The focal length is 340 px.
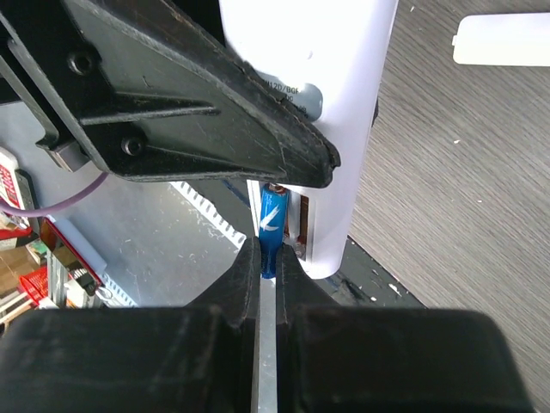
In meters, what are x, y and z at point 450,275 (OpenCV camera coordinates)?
(0.151, 0.060, 0.289)

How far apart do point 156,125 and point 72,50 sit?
3.1cm

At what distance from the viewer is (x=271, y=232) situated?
0.132 meters

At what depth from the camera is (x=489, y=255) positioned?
0.263 metres

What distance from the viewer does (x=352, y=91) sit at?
83mm

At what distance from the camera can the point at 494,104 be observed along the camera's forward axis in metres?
0.218

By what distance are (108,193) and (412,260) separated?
1.434ft

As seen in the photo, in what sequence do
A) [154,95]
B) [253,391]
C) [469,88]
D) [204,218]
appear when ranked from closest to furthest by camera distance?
[253,391] → [154,95] → [469,88] → [204,218]

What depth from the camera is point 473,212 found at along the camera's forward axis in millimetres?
255

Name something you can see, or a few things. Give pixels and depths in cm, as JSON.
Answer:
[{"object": "grey sticker", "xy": [301, 96], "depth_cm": 8.6}, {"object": "blue battery", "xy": [273, 216], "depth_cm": 12.8}]

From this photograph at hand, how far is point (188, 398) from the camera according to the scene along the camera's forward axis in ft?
0.113

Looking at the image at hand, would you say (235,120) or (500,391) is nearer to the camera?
(500,391)

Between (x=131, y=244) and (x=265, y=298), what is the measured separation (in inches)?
10.10

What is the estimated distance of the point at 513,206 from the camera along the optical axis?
239 mm

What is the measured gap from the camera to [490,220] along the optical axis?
25.2 cm

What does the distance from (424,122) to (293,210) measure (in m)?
0.165

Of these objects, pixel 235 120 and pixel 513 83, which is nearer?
pixel 235 120

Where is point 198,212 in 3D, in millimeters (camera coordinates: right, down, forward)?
(-98, 8, 422)
